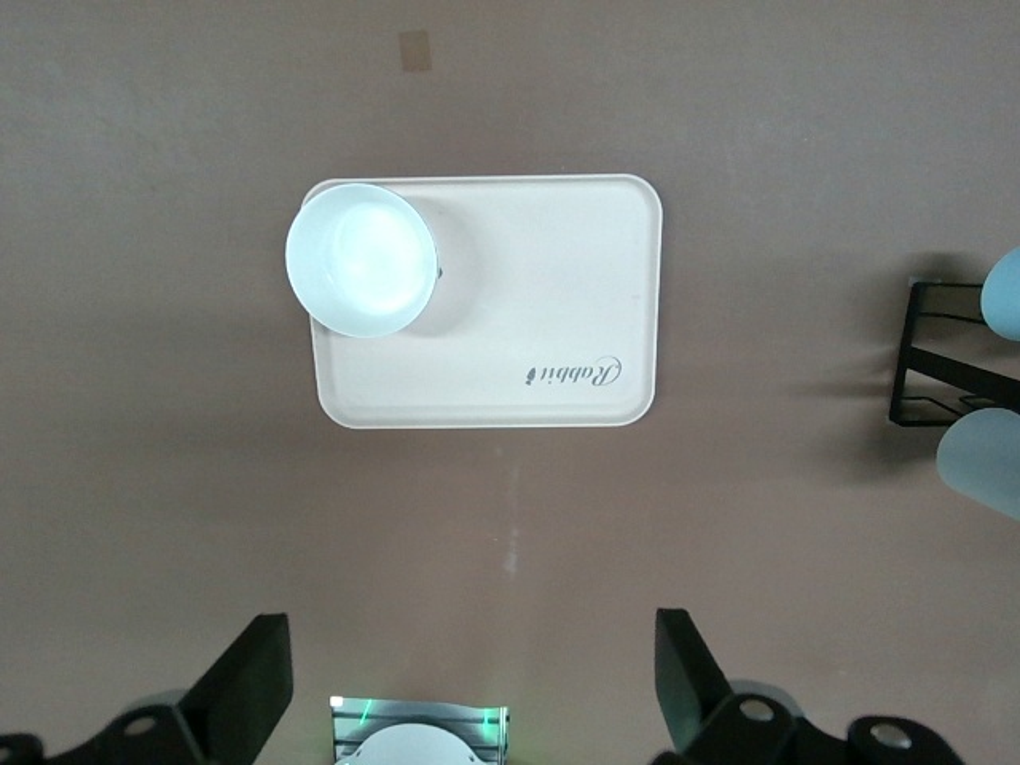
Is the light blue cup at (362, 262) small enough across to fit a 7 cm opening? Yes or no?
No.
